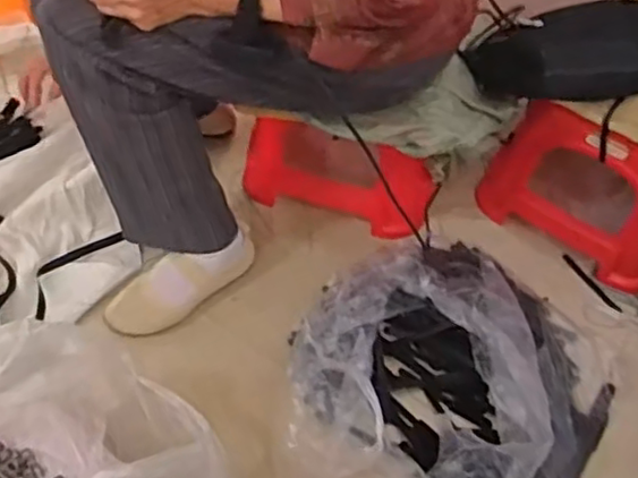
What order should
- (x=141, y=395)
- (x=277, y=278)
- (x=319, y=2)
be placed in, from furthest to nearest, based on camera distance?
(x=277, y=278)
(x=141, y=395)
(x=319, y=2)

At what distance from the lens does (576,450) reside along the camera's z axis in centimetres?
102.4

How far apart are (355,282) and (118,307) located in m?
0.362

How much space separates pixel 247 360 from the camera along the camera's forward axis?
3.621 ft

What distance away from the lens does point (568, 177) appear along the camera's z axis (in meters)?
1.354

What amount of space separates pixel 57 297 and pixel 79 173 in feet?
0.656

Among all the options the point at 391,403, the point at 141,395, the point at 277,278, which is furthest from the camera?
the point at 277,278

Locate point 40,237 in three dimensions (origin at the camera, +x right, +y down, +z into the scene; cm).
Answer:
(-44.3, -0.3, 114.6)

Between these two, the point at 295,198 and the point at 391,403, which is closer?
the point at 391,403

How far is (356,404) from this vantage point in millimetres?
1022

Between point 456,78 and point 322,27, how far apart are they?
13.52 inches

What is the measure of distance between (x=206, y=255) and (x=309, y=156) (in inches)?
9.73

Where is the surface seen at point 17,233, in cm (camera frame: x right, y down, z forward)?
(-46.9, -0.8, 112.1)

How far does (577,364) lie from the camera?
3.599ft

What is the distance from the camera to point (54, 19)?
2.616ft

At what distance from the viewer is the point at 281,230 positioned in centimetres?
119.8

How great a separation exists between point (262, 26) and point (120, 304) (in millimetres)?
509

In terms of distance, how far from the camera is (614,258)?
1185 mm

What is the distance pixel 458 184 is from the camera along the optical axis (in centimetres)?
128.0

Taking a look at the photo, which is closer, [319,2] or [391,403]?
[319,2]

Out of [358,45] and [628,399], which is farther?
[628,399]

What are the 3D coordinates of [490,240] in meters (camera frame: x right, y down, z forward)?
(0.279, 0.003, 1.211)

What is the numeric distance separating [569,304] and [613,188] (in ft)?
0.870
